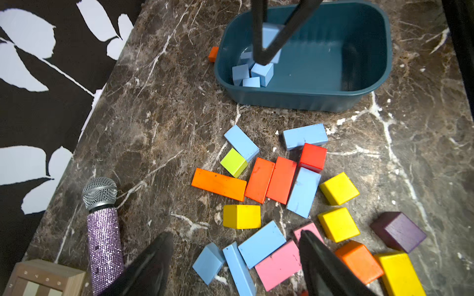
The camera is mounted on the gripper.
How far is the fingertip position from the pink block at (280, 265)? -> About 15.8 cm straight-line.
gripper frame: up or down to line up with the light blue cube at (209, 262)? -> In the end effector's frame, the vertical direction toward the light blue cube at (209, 262) is down.
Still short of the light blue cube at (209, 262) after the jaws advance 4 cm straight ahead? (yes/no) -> yes
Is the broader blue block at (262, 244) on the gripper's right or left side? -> Looks like right.
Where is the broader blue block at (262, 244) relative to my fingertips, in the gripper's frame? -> The gripper should go 4.0 cm to the right, 12.2 cm down and 7.8 cm forward.
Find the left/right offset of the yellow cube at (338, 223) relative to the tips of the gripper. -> About 12.5 cm to the right, I think.
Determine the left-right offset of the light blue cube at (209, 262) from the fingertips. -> Close to 2.9 cm to the left.
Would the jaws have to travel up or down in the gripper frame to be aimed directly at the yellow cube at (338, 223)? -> To aim directly at the yellow cube at (338, 223), the end effector must shift, in its own frame, down.
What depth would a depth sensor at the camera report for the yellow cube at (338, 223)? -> About 19.5 cm.
